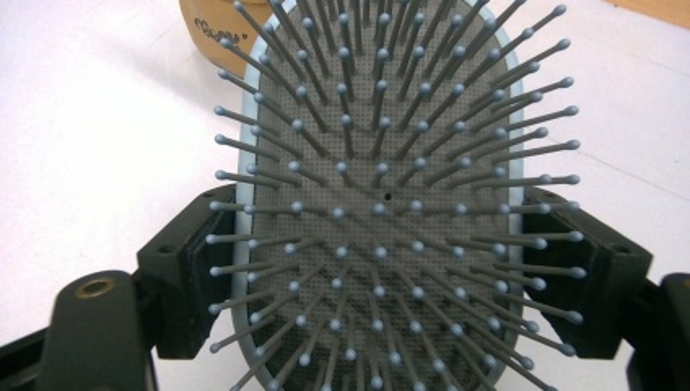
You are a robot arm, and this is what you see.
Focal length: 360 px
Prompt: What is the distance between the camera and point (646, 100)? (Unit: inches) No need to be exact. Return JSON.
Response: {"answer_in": 9}

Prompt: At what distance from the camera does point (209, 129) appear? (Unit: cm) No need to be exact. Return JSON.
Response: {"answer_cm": 21}

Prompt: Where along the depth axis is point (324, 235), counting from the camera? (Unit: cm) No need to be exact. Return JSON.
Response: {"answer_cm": 8}

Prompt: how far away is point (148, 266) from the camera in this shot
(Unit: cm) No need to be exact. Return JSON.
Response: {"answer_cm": 6}

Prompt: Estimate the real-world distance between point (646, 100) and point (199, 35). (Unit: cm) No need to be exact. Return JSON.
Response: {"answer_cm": 28}

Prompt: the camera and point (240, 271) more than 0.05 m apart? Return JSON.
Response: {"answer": true}

